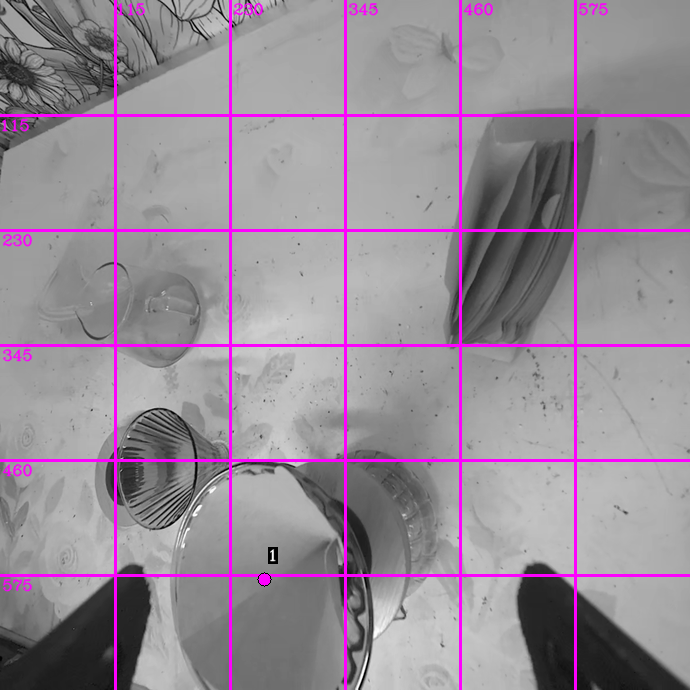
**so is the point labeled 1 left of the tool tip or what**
Yes

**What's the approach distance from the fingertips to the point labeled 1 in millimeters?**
Looks like 80 mm.

